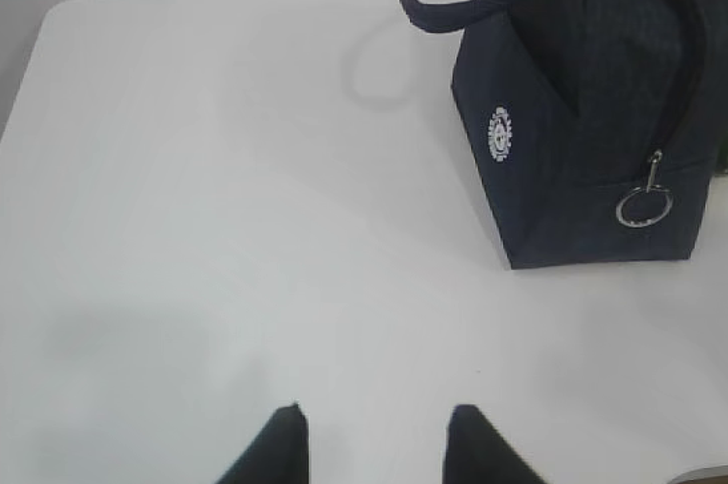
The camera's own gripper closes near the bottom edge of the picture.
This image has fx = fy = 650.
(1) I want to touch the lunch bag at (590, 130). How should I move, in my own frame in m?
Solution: 0.118 metres right, 0.024 metres up and 0.262 metres forward
